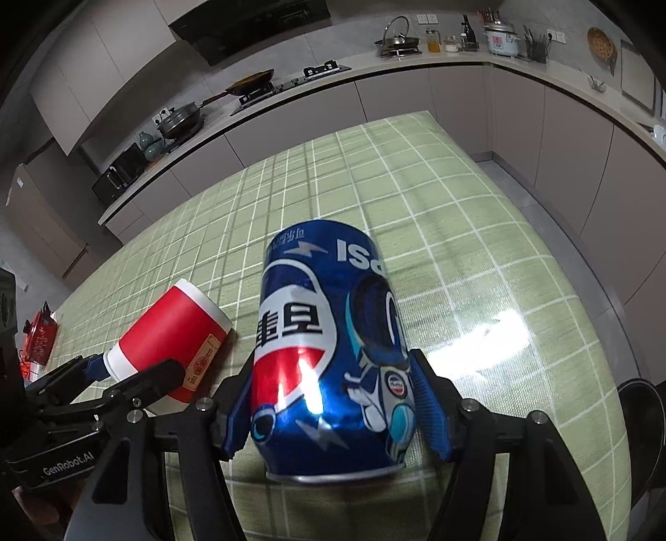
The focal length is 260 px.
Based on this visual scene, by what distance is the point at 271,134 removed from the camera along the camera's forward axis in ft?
4.006

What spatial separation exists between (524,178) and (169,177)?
2266 millimetres

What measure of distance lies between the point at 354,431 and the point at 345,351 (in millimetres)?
27

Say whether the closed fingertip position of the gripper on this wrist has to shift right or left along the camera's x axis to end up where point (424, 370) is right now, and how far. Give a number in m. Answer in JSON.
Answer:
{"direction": "right", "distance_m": 0.035}

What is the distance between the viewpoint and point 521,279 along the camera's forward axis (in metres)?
0.124

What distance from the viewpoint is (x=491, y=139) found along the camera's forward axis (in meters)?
1.298

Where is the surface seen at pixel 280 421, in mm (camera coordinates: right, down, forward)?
(-16, 41, 69)

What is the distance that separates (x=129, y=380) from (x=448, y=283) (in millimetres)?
183

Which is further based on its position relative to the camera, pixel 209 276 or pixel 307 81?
pixel 307 81

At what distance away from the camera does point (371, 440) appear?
6.6 cm

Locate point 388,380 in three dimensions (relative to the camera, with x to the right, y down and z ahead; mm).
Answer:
(19, 32, 82)

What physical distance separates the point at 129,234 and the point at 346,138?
212.8 cm

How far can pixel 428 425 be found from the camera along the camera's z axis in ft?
0.251

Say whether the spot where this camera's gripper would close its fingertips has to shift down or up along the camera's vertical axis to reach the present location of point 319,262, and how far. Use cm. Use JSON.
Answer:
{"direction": "up", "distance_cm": 4.6}

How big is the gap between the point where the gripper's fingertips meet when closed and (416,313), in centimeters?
5.2

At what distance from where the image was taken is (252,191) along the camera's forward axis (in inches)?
11.40

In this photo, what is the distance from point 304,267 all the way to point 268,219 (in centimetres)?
16.0

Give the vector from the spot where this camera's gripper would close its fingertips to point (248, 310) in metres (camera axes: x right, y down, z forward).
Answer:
(-0.064, -0.019, 0.053)

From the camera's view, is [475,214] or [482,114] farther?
[482,114]

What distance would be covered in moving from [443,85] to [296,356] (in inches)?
64.39

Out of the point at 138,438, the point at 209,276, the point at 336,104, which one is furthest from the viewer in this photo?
the point at 336,104

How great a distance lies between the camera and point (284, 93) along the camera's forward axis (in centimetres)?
103.7

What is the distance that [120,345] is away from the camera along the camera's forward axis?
0.382ft

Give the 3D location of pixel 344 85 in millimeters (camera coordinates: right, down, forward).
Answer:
(62, -1050, 1030)

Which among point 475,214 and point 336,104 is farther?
point 336,104

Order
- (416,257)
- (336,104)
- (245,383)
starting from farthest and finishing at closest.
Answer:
1. (336,104)
2. (416,257)
3. (245,383)

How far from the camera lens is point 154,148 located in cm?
138.4
